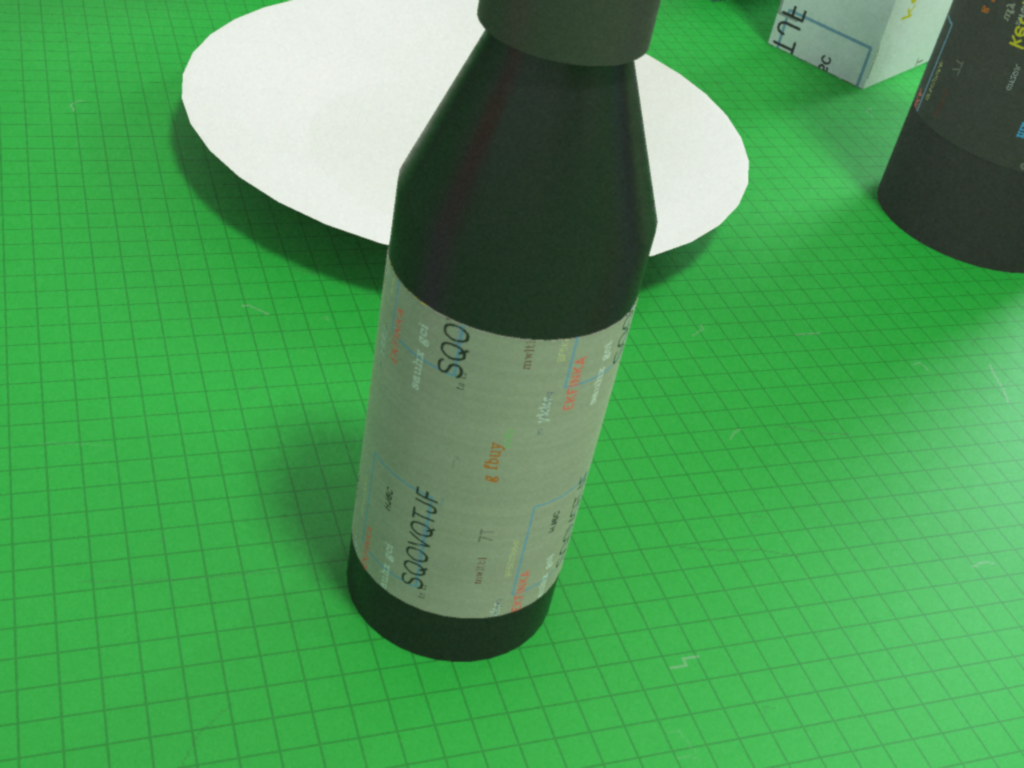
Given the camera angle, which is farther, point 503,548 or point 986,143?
point 986,143

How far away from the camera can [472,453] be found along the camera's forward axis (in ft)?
0.788

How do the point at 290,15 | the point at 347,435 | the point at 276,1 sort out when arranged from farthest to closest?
1. the point at 276,1
2. the point at 290,15
3. the point at 347,435

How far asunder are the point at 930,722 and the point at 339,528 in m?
0.146

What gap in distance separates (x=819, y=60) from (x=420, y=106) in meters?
0.213

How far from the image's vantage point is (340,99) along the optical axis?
47.1 cm

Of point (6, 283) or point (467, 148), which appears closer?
point (467, 148)

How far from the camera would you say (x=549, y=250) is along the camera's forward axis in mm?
213

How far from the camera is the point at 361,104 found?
471 millimetres

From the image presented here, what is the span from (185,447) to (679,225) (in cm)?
18.1

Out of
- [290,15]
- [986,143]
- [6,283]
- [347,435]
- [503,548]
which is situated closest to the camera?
[503,548]

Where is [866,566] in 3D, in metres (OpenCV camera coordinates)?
(0.093, 0.048, 0.326)

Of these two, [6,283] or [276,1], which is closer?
[6,283]

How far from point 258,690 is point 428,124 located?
0.124m

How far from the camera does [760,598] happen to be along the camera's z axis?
310mm

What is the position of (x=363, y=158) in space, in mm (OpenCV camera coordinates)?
(-52, -79, 439)

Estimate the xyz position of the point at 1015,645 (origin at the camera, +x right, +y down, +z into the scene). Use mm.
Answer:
(126, 65, 313)

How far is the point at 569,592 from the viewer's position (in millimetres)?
301

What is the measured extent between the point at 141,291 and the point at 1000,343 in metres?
0.280

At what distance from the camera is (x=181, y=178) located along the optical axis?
0.416 meters

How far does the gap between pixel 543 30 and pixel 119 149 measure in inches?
10.47

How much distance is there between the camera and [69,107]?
440 millimetres

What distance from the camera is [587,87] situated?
206 mm
